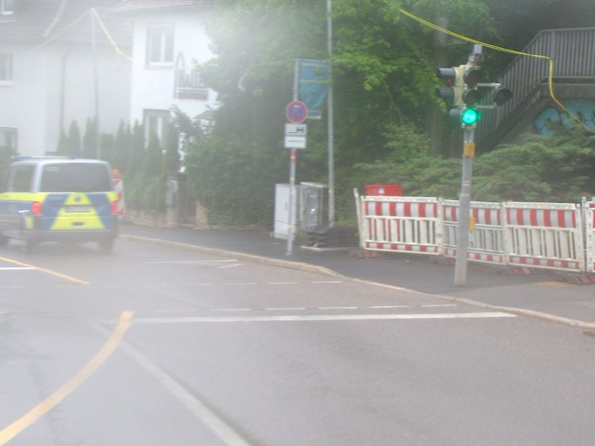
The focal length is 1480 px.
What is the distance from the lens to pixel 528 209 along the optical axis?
895 inches

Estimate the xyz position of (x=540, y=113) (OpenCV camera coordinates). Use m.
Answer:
(4.64, -2.09, 28.35)

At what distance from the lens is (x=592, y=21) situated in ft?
101

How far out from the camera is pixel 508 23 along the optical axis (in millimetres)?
31994

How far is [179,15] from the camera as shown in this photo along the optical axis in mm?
45846

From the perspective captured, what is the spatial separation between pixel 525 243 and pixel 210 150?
15076 millimetres

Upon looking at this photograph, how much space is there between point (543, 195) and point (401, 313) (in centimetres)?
862

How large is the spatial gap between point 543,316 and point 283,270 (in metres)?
8.54

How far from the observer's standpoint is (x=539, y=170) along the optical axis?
26169 mm

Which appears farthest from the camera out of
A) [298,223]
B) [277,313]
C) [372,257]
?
[298,223]

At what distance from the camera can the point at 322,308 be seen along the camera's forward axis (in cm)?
1860

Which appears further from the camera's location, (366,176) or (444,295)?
(366,176)

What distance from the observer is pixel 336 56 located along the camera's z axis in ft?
95.7

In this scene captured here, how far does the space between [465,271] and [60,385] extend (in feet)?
35.0

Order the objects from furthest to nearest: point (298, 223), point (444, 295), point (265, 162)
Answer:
point (265, 162) > point (298, 223) > point (444, 295)

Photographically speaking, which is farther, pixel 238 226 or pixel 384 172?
pixel 238 226

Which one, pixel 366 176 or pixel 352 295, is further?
pixel 366 176

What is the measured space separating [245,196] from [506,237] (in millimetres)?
13751

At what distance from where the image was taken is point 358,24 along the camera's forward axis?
104ft

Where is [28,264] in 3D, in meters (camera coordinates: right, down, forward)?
(-4.91, 0.74, 26.77)

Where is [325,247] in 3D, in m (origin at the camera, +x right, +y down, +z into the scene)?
(0.55, 0.48, 29.02)

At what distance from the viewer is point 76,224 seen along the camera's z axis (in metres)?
28.8

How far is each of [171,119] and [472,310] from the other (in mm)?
28655
